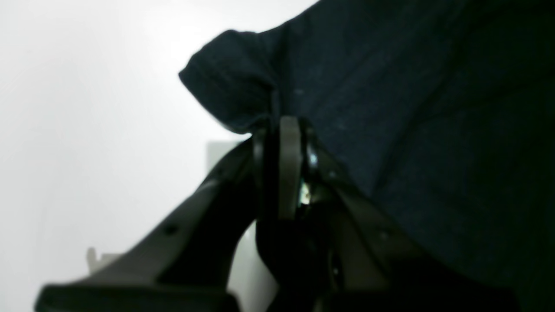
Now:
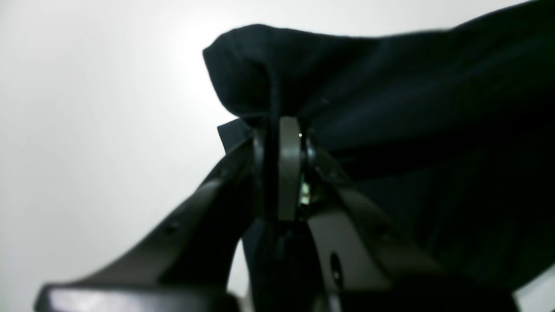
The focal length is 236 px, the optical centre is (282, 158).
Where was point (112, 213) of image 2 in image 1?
out of view
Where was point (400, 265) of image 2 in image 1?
on the gripper
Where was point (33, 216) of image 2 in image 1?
out of view
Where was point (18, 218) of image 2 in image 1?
out of view
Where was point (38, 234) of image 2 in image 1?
out of view
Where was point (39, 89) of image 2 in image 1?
out of view
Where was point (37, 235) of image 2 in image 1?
out of view
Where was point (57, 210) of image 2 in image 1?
out of view
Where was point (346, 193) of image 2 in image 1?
on the gripper
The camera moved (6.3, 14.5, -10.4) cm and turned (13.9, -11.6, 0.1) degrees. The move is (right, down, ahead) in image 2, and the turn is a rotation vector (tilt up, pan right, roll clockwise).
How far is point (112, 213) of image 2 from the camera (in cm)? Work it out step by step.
Same point in image 1: out of view, so can't triangulate
Depth ~ 20.4 cm
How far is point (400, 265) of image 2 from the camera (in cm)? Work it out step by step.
Same point in image 1: it moves with the camera, so can't triangulate
Depth ~ 5.2 cm
